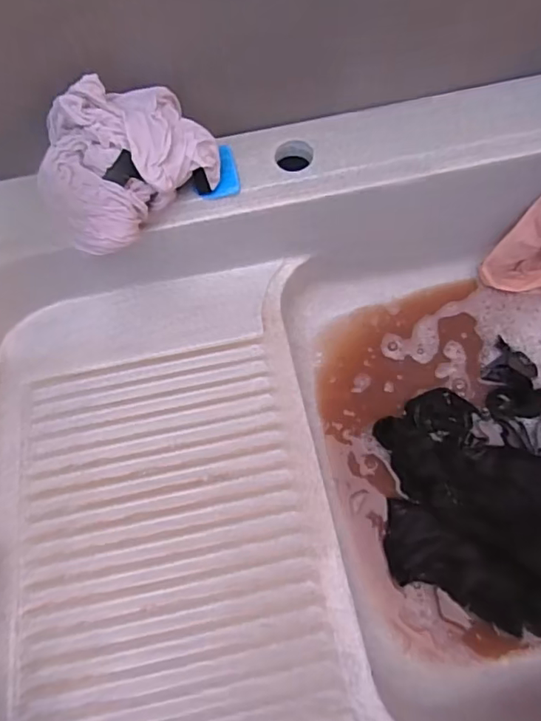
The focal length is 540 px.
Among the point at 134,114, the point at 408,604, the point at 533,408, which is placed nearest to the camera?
the point at 134,114

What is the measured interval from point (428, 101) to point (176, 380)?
0.351 m

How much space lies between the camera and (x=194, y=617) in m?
0.404

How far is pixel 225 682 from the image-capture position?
38.2 cm

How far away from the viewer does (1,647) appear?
402 millimetres

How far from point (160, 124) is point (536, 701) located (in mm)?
593

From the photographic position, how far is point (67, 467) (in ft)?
1.545

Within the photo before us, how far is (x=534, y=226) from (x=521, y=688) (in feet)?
1.465

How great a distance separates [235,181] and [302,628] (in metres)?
0.370

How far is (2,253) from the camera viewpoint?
1.651ft

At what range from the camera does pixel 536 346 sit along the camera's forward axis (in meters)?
0.608

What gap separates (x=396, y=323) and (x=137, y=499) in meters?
0.351

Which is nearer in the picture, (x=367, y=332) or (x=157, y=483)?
(x=157, y=483)

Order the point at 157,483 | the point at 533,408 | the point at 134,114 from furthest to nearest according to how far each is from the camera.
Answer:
1. the point at 533,408
2. the point at 157,483
3. the point at 134,114

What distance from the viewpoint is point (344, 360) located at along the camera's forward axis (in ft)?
2.001

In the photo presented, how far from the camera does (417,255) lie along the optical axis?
632mm

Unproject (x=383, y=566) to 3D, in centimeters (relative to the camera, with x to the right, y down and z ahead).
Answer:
(11.1, 20.4, 53.1)

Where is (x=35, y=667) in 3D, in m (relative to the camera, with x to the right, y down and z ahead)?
(-0.172, 0.225, 0.393)

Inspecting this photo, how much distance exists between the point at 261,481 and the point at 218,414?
7.4 cm

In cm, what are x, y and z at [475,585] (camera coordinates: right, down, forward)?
(19.3, 21.2, 50.7)

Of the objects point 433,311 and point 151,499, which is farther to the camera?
point 433,311

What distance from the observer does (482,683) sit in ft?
1.602

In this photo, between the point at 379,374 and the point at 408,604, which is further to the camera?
the point at 379,374
